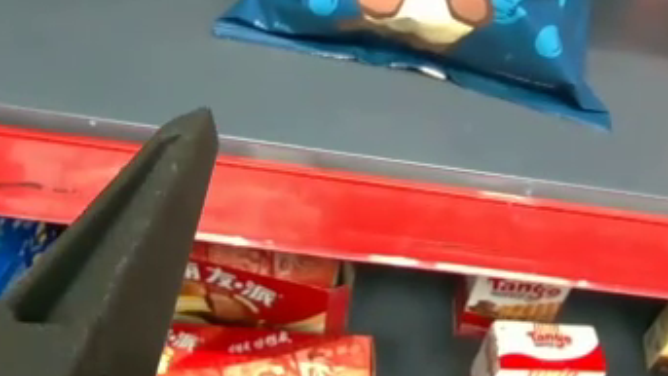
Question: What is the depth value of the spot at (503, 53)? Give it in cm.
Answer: Roughly 27.8 cm.

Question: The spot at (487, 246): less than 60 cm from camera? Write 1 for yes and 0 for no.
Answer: 1

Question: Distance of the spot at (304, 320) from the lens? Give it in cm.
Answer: Maybe 59.4 cm.

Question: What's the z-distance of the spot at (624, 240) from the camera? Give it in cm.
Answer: Depth: 27.7 cm.

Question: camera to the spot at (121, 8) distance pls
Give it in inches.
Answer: About 13.0 in.

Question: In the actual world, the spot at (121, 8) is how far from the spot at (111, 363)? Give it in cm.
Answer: Just about 28.0 cm.

